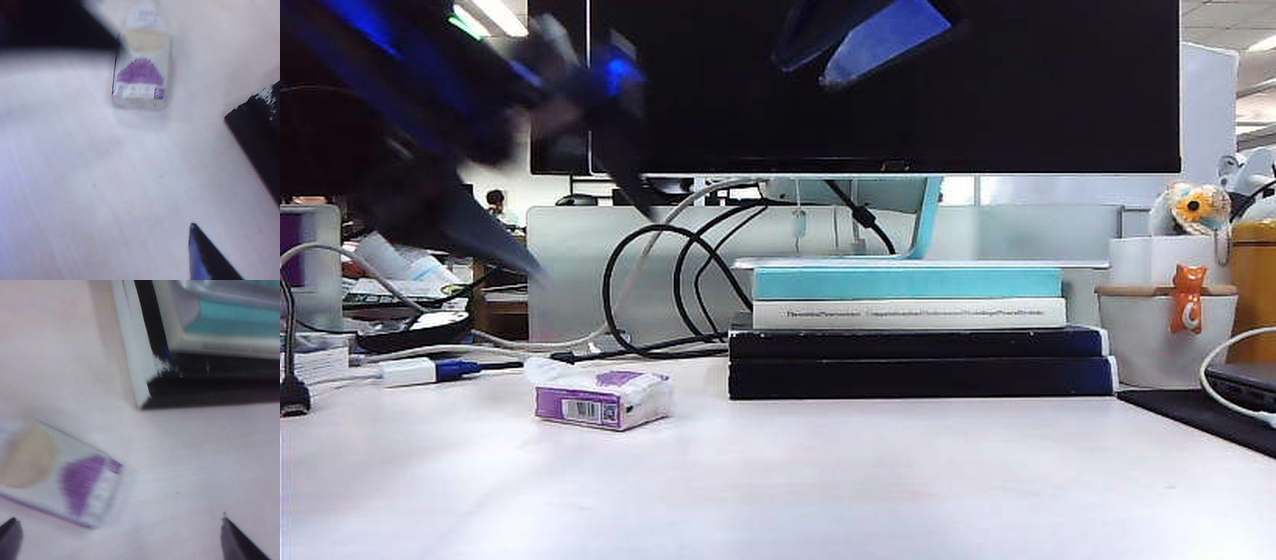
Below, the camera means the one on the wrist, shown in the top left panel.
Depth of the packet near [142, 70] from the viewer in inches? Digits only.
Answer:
12.4
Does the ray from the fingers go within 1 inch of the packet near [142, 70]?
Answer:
Nope
